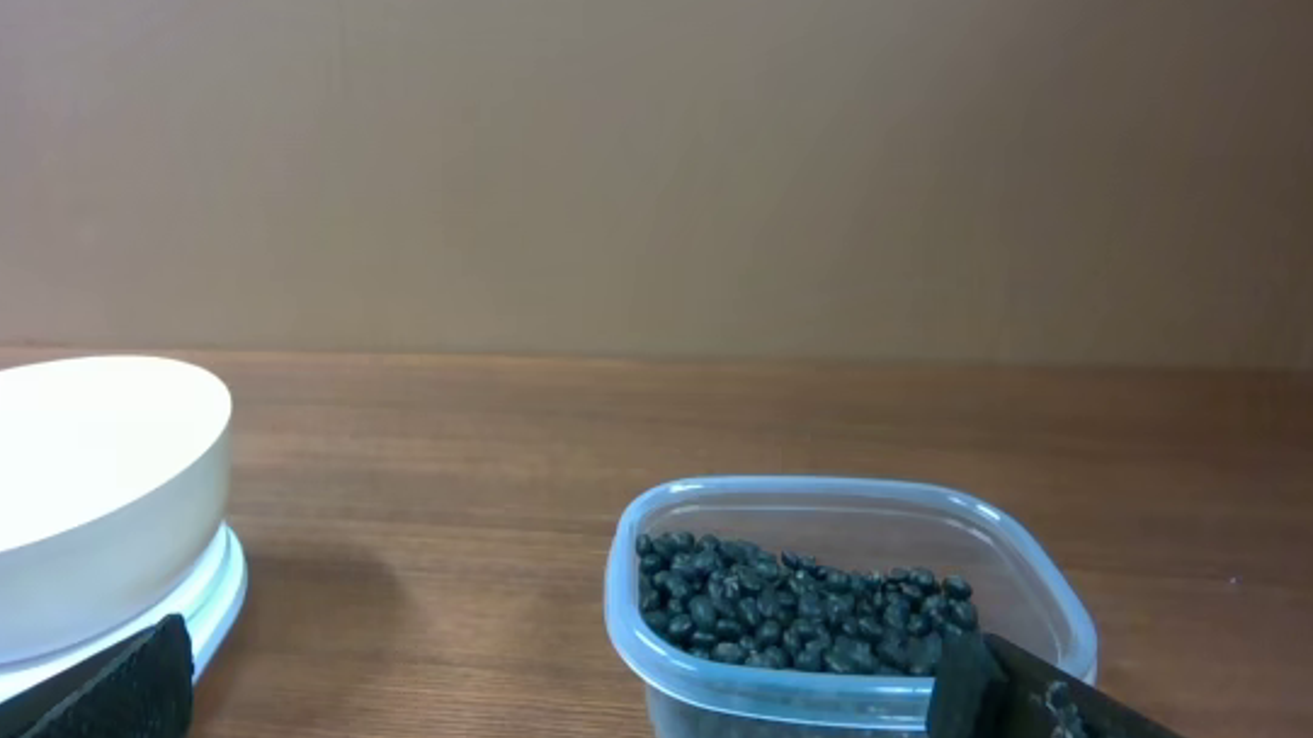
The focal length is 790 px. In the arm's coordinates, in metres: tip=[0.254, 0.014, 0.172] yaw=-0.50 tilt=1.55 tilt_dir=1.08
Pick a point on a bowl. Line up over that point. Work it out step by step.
Bowl: at (18, 494)
Going straight down, the gripper lands: below the image
Error right in the image ≈ -0.274 m
Error up in the image ≈ 0.242 m
Image right, in the arm's axes = (cos(yaw), sin(yaw)) = (cos(-0.50), sin(-0.50)) = (0.878, -0.479)
Image up, in the arm's axes = (-sin(yaw), cos(yaw)) = (0.479, 0.878)
Move = error right * image right + error up * image up = -0.274 * (0.878, -0.479) + 0.242 * (0.479, 0.878) = (-0.125, 0.344) m
Goal = tip + move = (0.254, 0.014) + (-0.125, 0.344) = (0.129, 0.358) m
Distance to move = sqrt((-0.125)^2 + 0.344^2) = 0.366 m
Lined up before the move (within 0.02 m)? 0.366 >= 0.02, so no
